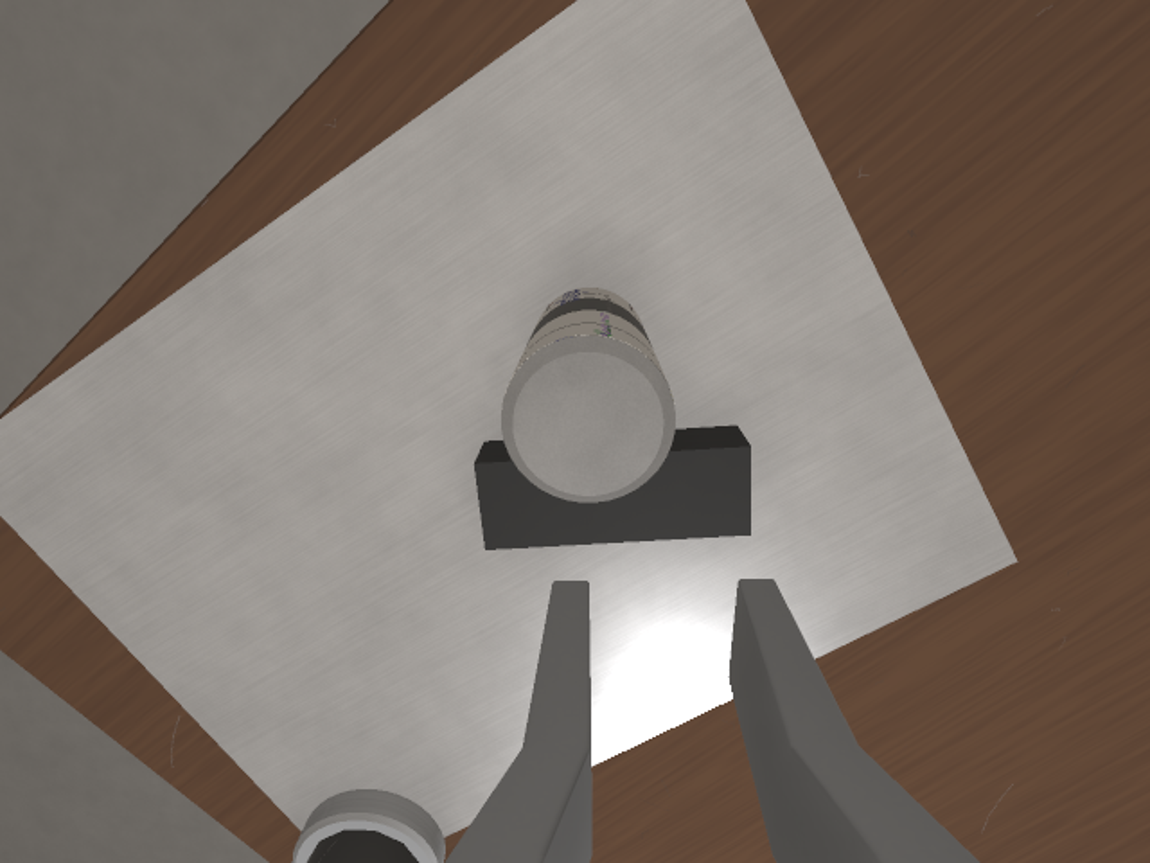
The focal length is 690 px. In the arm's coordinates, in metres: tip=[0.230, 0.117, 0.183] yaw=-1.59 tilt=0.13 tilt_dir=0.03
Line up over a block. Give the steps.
Block: pixel (654, 511)
Spot straight below the gripper: (626, 416)
Offset right in the picture ≈ 0.018 m
Offset up in the picture ≈ -0.079 m
Picture right, in the arm's axes = (cos(yaw), sin(yaw)) = (cos(-1.59), sin(-1.59)) = (-0.019, -1.000)
Picture up, in the arm's axes = (-sin(yaw), cos(yaw)) = (1.000, -0.019)
Move = offset right * picture right + offset up * picture up = 0.018 * (-0.019, -1.000) + (-0.079) * (1.000, -0.019) = (-0.079, -0.016) m
New position = tip + move = (0.230, 0.117) + (-0.079, -0.016) = (0.151, 0.101) m
Distance to move = sqrt((-0.079)^2 + (-0.016)^2) = 0.081 m
Lined up to begin with (within 0.02 m)? 0.081 >= 0.02, so no
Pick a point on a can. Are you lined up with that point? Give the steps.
Can: pixel (588, 401)
Spot straight below the gripper: (626, 416)
Offset right in the picture ≈ -0.011 m
Offset up in the picture ≈ 0.004 m
Picture right, in the arm's axes = (cos(yaw), sin(yaw)) = (cos(-1.59), sin(-1.59)) = (-0.019, -1.000)
Picture up, in the arm's axes = (-sin(yaw), cos(yaw)) = (1.000, -0.019)
Move = offset right * picture right + offset up * picture up = -0.011 * (-0.019, -1.000) + 0.004 * (1.000, -0.019) = (0.004, 0.011) m
New position = tip + move = (0.230, 0.117) + (0.004, 0.011) = (0.234, 0.128) m
Distance to move = sqrt(0.004^2 + 0.011^2) = 0.012 m
Lined up (within 0.02 m)? 0.012 < 0.02, so yes
